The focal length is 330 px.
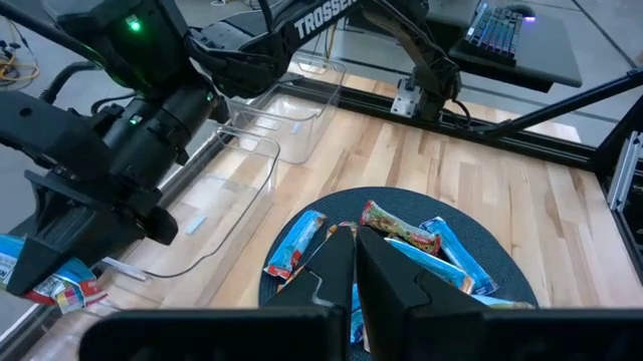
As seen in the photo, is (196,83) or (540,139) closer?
(196,83)

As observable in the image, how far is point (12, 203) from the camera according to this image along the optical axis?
1563 mm

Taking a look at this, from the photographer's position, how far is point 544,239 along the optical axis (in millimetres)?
529

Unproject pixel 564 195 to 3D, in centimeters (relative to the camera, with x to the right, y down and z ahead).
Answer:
(45.4, 2.2, 61.0)

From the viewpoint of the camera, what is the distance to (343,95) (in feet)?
2.593

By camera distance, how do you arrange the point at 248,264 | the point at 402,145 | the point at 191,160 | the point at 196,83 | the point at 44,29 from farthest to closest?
1. the point at 402,145
2. the point at 191,160
3. the point at 248,264
4. the point at 196,83
5. the point at 44,29

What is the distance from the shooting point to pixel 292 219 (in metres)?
0.516

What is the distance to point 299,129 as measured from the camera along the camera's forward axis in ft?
2.070

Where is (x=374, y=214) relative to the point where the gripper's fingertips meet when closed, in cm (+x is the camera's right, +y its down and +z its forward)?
(6.8, 2.9, 40.2)

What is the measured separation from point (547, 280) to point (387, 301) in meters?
0.525

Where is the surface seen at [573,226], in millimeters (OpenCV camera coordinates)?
(429, 74, 555)

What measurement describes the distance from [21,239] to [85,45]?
0.145m

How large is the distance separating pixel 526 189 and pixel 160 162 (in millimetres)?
628

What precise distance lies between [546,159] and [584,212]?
14.4 cm

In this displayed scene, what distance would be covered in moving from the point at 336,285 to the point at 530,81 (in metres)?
1.035

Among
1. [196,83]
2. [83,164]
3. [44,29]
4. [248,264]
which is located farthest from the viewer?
[248,264]

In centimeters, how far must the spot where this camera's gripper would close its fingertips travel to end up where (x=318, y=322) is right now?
7.6

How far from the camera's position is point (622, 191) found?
59.4 centimetres

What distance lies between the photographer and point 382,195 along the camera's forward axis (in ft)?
1.872

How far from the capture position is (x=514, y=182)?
627 millimetres

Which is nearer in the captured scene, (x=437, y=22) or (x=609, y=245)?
(x=609, y=245)

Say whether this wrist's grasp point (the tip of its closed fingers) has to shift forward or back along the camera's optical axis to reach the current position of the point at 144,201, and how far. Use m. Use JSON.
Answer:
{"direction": "forward", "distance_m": 0.149}

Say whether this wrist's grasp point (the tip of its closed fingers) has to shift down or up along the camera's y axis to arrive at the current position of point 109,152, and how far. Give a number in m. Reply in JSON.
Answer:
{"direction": "up", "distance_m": 0.039}

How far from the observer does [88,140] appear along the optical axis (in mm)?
191

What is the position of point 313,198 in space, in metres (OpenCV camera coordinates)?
(-0.018, 0.025, 0.557)

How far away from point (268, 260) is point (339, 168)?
0.762ft

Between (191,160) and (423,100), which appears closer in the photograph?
(191,160)
